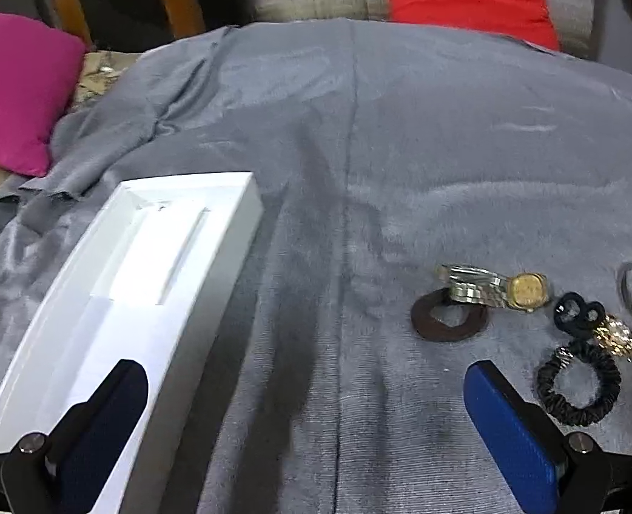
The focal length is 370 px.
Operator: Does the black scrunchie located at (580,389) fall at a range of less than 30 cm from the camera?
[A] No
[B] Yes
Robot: [B] Yes
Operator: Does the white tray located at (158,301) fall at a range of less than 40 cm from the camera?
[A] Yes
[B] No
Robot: [A] Yes
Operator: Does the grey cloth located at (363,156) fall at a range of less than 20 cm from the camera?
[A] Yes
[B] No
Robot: [B] No
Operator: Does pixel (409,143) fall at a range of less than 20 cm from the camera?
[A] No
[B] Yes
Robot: [A] No
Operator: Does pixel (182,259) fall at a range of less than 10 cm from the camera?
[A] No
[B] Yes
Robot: [A] No
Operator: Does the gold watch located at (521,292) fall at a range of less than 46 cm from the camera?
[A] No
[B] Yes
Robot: [B] Yes
